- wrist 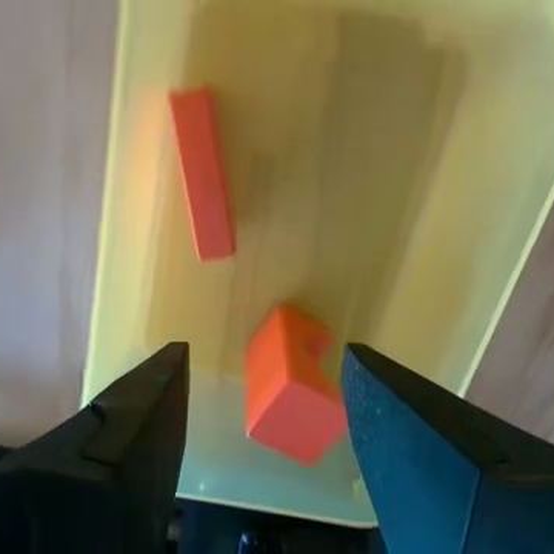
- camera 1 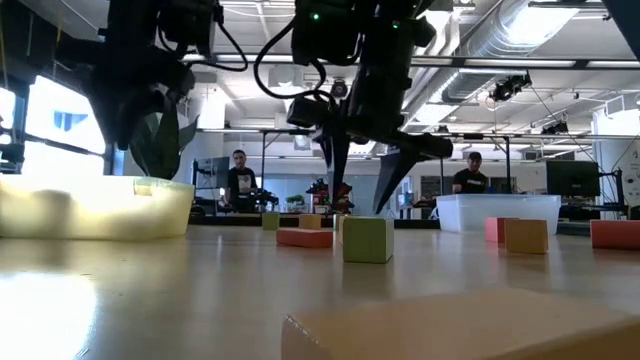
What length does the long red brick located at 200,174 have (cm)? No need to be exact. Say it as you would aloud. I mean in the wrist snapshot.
six centimetres
